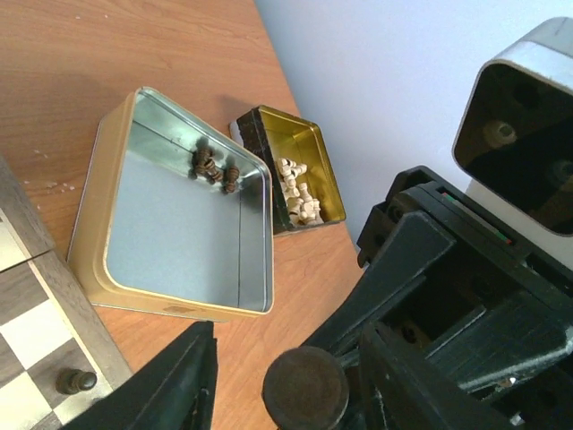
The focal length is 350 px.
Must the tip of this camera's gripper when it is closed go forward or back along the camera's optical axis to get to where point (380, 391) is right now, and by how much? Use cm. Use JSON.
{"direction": "back", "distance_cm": 1.8}

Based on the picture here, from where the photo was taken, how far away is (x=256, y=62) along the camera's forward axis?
59.7 centimetres

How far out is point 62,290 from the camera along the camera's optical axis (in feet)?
0.768

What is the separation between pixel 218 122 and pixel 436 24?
16.56 inches

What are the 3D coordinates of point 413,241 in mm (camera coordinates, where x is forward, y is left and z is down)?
(119, -44, 9)

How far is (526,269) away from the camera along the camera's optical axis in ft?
0.374

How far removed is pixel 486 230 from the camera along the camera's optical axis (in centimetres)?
12.5

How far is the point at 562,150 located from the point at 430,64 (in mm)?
614

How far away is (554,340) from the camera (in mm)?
97

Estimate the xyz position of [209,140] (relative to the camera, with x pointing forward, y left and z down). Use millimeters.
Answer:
(380, 80, -82)

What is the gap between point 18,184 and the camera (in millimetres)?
231

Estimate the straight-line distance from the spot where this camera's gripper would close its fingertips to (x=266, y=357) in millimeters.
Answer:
343

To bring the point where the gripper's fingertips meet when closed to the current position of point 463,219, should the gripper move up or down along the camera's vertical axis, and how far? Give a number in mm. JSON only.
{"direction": "up", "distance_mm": 33}

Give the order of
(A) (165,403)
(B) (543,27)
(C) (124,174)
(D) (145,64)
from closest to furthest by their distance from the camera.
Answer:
(A) (165,403) → (B) (543,27) → (C) (124,174) → (D) (145,64)

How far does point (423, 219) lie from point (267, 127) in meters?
0.444

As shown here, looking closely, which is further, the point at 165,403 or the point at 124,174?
the point at 124,174

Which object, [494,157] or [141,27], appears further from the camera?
[141,27]

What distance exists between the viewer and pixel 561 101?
3.06 inches

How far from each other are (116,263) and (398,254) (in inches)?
10.00

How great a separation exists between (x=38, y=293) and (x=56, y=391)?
0.062 m

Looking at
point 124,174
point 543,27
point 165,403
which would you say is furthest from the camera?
point 124,174

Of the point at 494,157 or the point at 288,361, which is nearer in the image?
the point at 288,361

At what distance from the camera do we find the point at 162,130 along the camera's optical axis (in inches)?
14.21

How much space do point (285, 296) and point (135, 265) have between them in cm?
22.3

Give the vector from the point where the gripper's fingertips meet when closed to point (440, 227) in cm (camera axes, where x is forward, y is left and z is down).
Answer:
(2.9, -5.4, -3.1)

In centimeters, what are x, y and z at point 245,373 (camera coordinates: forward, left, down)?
(37.8, 4.1, 17.0)

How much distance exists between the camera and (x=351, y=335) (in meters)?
0.103
